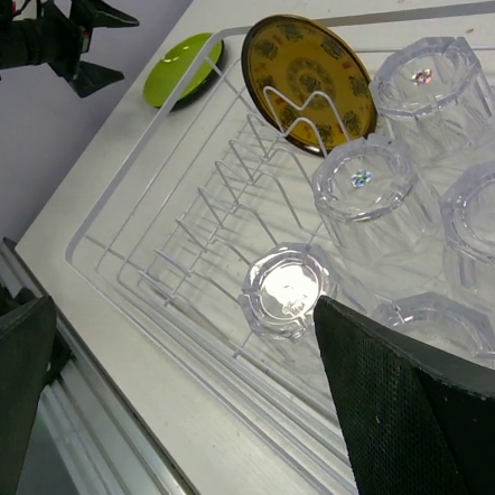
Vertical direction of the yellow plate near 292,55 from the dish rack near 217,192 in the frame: up
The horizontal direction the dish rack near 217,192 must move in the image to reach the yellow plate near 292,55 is right.
